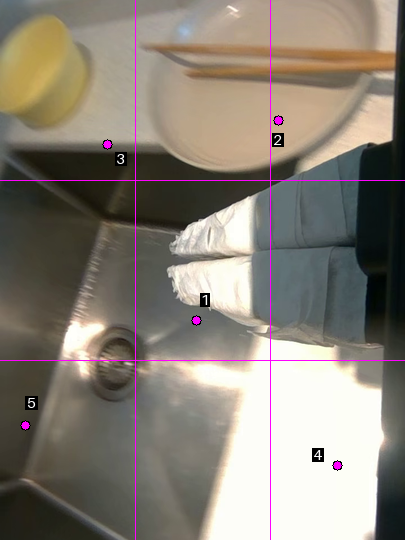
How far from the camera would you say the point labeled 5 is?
approx. 58.9 centimeters
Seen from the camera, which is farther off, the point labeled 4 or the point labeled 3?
the point labeled 3
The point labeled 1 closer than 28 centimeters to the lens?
no
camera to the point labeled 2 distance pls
approx. 30.7 centimeters
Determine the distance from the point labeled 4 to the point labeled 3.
approx. 37.6 centimeters
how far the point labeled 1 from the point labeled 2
approx. 33.3 centimeters
